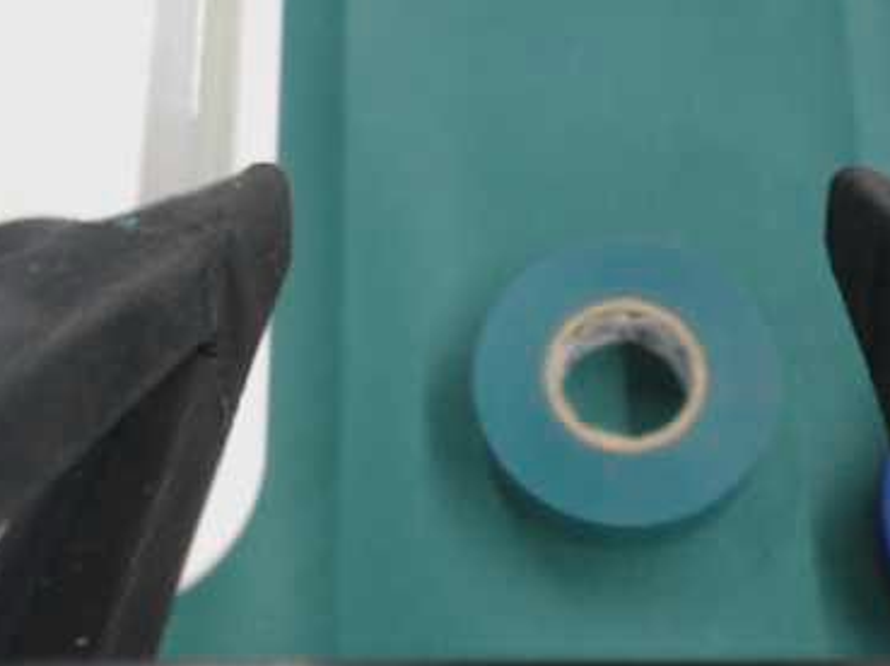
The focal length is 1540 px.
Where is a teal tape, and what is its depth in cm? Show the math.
Position in the image: (647, 295)
Edges: (473, 386), (777, 386)
Span in pixels = 777 - 473 = 304 px
True span ~ 7.0 cm
Depth = focal length * true span / span in pixels = 1540 * 7.0 / 304 = 35.5 cm
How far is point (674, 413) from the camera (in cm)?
36.5
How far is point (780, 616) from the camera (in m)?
0.344
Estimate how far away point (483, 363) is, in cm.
35.5
